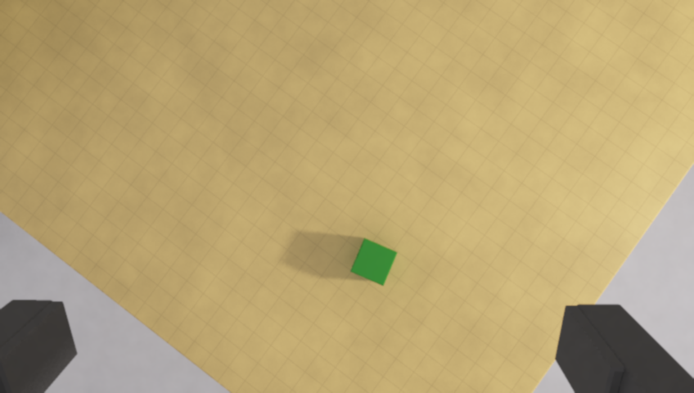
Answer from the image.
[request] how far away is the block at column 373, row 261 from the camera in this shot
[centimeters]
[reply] About 37.4 cm from the camera.
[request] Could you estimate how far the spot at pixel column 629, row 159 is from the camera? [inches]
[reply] I'd estimate 15.8 in.
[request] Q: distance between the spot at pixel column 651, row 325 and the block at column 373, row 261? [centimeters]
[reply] Looks like 122.3 cm.
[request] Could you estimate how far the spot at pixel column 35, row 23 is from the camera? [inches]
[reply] Roughly 17.0 in.
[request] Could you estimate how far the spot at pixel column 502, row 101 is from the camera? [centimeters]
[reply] About 40.9 cm.
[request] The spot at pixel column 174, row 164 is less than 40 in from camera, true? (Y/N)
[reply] Y
